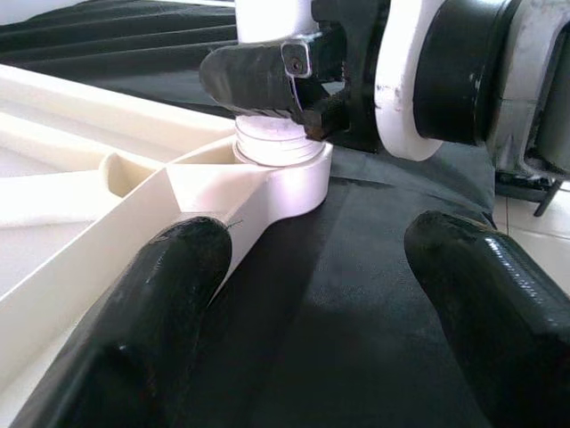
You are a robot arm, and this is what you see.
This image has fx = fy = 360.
The picture puts the point at [296, 350] at a depth of 15.3 centimetres.
The picture puts the point at [345, 230] at a depth of 21.2 centimetres.
The picture puts the point at [103, 315] at a depth of 5.9 centimetres.
The picture puts the point at [517, 119] at a depth of 8.7 centimetres.
The picture puts the point at [388, 37] at a depth of 9.4 centimetres.
The picture puts the point at [277, 277] at a depth of 18.5 centimetres.
The point at [351, 78] appears at a camera distance of 10.4 centimetres.
